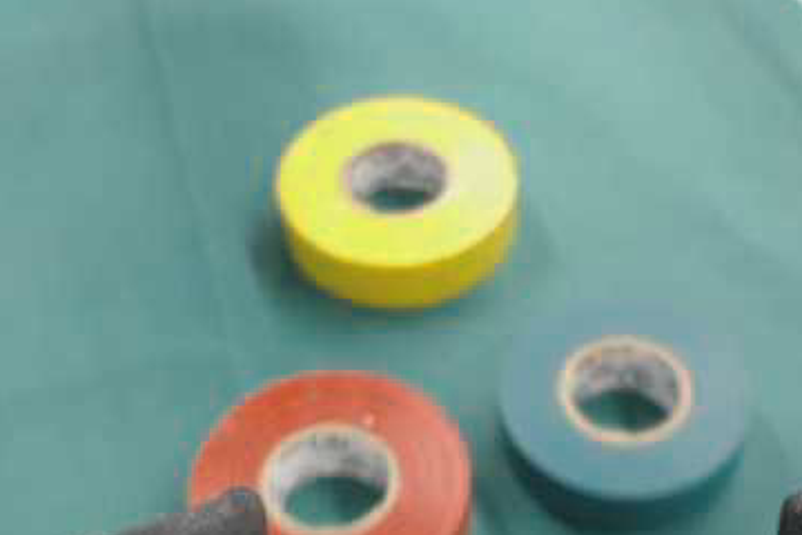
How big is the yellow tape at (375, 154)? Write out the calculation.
Actual size ≈ 7.4 cm
Edge pixels: (277, 202), (515, 202)
Size in pixels = 515 − 277 = 238 px
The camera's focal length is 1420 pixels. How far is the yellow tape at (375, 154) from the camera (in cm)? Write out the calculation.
Depth = focal length × actual size / size in pixels = 1420 × 7.4 / 238 = 44.2 cm
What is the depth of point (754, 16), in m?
0.527
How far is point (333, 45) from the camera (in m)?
0.515
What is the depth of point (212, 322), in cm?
43.6
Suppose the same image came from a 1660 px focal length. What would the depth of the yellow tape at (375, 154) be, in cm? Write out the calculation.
Depth = focal length × actual size / size in pixels = 1660 × 7.4 / 238 = 51.6 cm
